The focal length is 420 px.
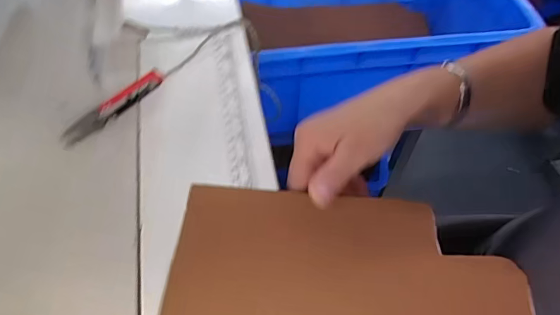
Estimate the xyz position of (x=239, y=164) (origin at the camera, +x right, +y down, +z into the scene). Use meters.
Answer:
(-0.034, 0.006, 0.354)

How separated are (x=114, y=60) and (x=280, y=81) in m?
0.222

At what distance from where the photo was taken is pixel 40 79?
12.33 inches

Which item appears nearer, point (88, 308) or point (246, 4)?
point (88, 308)

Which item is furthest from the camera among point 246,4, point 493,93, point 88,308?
point 246,4

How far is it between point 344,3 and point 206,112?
59.0 cm

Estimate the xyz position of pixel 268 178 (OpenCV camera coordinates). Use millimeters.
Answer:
(-10, 18, 347)

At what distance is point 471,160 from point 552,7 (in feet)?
3.435

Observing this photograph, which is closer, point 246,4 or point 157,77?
point 157,77

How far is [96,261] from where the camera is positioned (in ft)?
1.011

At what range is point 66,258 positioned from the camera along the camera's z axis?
31.0cm

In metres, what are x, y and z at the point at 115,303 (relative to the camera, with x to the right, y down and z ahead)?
(-0.115, 0.102, 0.292)

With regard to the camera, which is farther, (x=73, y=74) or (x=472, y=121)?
(x=472, y=121)

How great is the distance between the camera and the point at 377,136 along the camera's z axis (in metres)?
0.315

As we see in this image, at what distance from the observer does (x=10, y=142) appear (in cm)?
31.7

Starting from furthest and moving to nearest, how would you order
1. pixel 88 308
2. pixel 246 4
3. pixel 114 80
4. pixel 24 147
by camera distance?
1. pixel 246 4
2. pixel 114 80
3. pixel 24 147
4. pixel 88 308

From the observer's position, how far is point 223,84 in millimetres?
408

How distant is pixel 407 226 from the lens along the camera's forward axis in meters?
0.322

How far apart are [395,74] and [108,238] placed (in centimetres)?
43.8

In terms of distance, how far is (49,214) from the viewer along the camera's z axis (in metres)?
0.322

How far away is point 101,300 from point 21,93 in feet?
0.527

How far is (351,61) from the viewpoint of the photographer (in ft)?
1.806

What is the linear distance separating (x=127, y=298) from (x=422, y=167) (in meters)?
0.372
